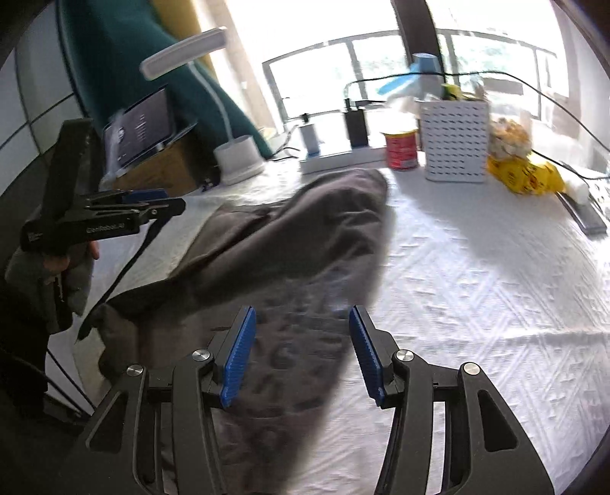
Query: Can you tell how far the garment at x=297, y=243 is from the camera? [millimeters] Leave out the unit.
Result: 229
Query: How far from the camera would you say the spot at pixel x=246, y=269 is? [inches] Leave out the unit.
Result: 9.0
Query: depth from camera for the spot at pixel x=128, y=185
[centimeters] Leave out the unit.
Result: 45.7
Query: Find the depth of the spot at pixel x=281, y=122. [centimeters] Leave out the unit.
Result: 192.0
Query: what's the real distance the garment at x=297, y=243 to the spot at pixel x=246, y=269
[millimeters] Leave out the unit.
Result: 57
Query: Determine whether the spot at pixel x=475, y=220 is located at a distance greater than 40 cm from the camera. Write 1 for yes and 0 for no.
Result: 0
